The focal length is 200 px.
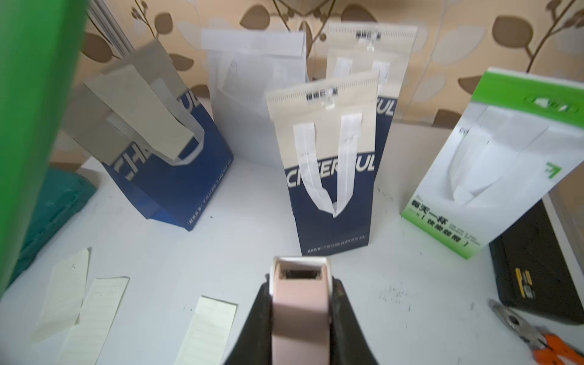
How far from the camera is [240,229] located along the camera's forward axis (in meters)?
0.429

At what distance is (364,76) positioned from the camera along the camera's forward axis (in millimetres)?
220

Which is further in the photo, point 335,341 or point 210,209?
point 210,209

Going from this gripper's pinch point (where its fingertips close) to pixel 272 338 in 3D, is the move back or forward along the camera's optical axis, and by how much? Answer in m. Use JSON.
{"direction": "back", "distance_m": 0.030}

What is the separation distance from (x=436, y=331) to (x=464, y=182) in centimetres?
21.0

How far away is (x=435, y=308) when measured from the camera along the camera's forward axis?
32.1 cm

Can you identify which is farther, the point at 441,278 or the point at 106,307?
the point at 106,307

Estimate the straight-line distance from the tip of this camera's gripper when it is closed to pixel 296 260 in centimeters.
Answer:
2.2

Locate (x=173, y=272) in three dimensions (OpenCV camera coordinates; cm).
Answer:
(-23.6, 16.8, 39.1)

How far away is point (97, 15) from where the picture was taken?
1.912 ft

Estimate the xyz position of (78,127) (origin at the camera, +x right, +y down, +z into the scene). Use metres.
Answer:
(-0.276, -0.060, 0.257)

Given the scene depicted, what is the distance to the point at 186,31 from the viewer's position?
56.0 centimetres

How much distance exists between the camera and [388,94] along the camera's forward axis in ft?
1.083

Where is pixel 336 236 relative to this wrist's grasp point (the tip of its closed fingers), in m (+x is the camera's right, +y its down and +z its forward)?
(0.068, 0.044, 0.261)

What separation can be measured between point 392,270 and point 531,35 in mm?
495

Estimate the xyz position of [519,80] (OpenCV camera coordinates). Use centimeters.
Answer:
(21.9, -9.0, 20.0)

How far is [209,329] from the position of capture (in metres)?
0.333

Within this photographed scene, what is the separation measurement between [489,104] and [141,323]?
0.583 m

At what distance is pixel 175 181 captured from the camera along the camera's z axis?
38.7 centimetres

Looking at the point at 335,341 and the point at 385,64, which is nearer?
the point at 335,341

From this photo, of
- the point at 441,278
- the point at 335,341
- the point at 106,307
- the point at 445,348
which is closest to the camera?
the point at 335,341

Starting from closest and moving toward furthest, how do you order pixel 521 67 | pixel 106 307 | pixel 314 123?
pixel 314 123 → pixel 106 307 → pixel 521 67

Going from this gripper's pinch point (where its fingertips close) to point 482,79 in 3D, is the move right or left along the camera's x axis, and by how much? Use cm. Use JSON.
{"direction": "right", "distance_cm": 19.9}

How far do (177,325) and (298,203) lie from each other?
0.929 ft

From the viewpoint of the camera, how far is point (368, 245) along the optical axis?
38.5cm

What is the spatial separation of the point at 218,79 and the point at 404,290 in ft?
1.657

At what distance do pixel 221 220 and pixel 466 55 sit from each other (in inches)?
24.58
